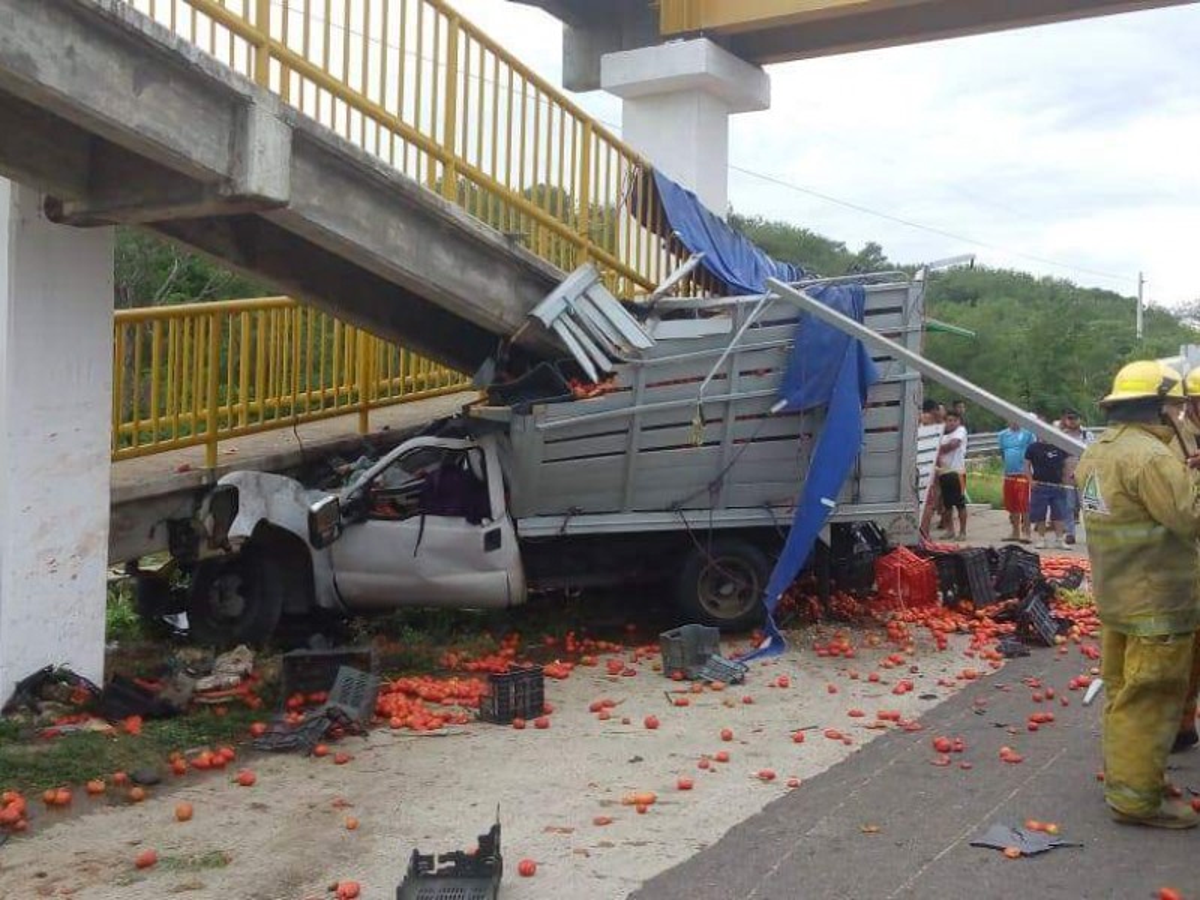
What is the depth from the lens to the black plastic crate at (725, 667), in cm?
862.5
